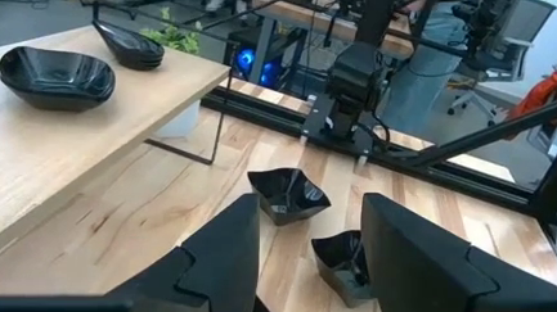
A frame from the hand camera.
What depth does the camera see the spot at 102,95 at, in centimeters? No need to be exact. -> 35 cm.
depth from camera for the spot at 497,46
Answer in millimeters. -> 3179 mm.
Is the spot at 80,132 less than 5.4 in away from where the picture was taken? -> No.
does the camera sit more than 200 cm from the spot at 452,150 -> No.
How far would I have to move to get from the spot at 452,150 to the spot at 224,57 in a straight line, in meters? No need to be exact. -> 2.29 m.
